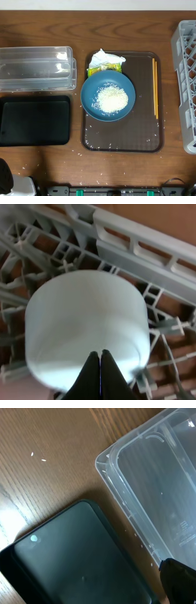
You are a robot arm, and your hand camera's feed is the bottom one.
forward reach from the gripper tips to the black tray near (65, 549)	7 inches.
